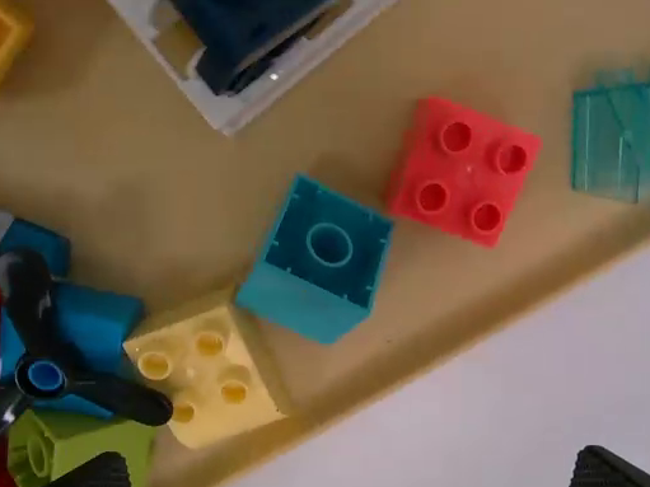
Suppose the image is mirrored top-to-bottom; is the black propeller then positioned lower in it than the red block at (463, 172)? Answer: No
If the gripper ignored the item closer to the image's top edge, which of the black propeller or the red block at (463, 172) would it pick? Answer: The black propeller
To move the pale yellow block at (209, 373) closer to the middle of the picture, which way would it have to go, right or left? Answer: Right
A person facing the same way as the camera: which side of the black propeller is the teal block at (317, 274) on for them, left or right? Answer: Right
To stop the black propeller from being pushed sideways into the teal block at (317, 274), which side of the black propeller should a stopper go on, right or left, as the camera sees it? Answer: Right
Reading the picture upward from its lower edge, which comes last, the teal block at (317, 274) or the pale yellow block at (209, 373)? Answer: The teal block
